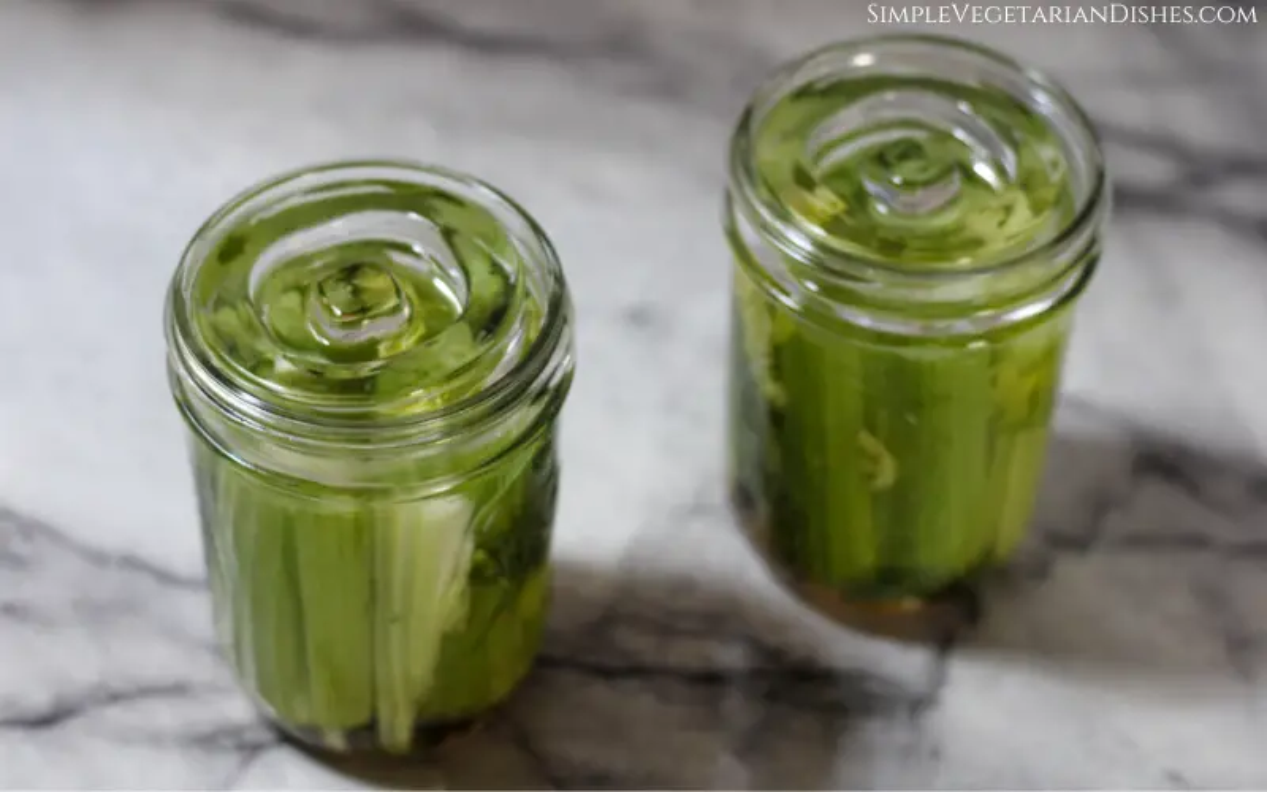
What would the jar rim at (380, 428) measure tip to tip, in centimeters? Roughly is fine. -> That's around 8 cm.
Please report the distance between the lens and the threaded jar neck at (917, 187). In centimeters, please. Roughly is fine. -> Roughly 55 cm from the viewpoint.
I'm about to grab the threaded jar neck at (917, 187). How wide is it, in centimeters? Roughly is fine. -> About 9 cm, judging by the image.
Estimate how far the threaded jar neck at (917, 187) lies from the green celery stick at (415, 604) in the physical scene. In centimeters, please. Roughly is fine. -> Roughly 15 cm in a straight line.
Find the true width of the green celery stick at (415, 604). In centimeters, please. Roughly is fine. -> Probably around 2 cm.
